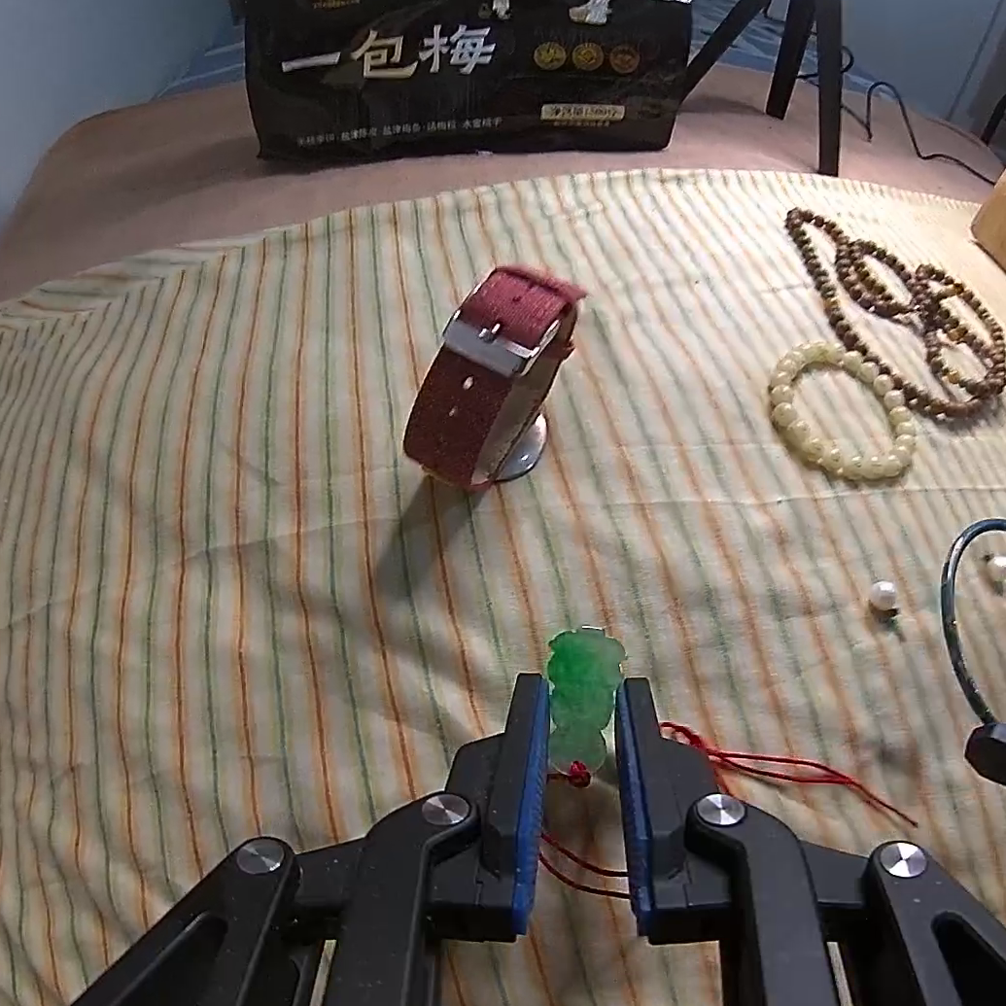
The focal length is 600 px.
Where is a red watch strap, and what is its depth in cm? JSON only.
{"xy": [468, 418], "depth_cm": 12.3}
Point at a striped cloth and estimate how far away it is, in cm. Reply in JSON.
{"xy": [177, 610], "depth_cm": 12.9}
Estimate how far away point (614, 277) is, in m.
0.212
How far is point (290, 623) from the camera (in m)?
0.133
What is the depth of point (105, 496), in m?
0.138
